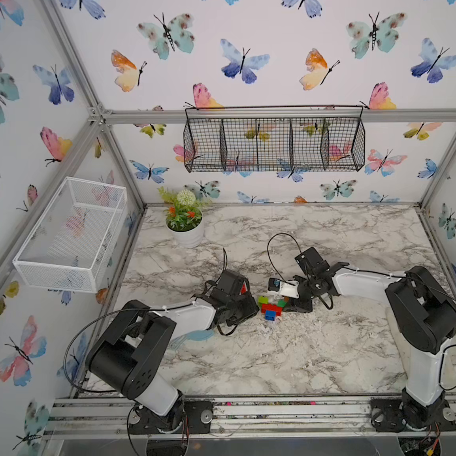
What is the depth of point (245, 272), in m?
1.030
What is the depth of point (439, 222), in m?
1.183
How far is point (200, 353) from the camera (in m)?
0.861
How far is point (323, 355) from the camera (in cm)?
85.5
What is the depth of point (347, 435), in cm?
72.6
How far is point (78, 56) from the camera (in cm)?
83.1
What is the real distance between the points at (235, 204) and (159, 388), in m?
0.811
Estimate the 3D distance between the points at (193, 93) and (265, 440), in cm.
99.5
